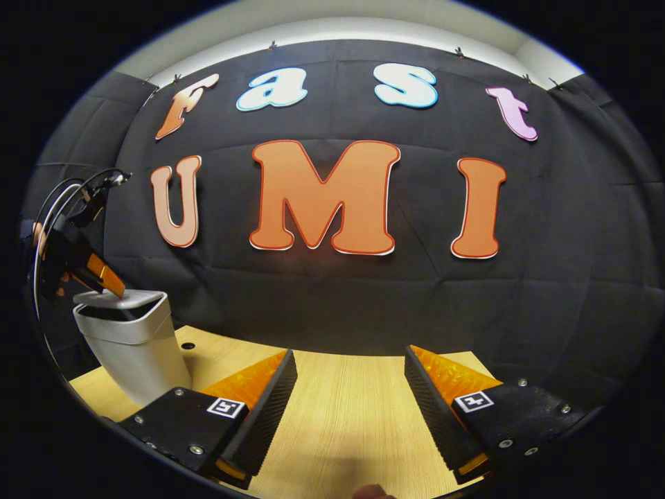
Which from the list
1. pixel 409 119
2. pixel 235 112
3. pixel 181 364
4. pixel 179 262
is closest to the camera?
pixel 181 364

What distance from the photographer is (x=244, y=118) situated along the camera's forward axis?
0.492 meters

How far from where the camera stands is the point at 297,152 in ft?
1.534

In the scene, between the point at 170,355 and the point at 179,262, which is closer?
the point at 170,355

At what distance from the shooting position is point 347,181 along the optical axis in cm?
46.5

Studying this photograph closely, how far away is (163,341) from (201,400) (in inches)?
14.82

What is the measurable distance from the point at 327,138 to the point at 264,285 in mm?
448

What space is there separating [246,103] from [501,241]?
33.19 inches

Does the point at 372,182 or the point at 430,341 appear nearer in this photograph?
the point at 372,182

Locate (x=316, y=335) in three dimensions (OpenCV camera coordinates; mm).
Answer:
(-46, 276, 589)

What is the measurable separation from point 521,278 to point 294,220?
65.2 centimetres

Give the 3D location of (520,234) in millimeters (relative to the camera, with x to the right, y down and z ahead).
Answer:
(507, -51, 442)

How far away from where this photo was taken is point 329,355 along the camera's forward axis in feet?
1.956

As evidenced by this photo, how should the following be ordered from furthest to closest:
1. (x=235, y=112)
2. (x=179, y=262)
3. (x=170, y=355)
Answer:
(x=179, y=262)
(x=235, y=112)
(x=170, y=355)

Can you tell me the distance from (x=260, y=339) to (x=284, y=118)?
28.71 inches

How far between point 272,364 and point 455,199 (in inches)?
20.02

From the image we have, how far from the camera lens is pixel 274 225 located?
1.663ft

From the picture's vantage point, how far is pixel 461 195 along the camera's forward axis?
44.5cm

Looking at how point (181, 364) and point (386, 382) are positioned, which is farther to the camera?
point (386, 382)

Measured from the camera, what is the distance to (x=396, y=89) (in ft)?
1.413

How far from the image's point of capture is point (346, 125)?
0.456m

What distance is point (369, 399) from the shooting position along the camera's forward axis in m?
0.396

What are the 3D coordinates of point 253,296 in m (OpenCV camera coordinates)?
(-0.221, 0.147, 0.575)
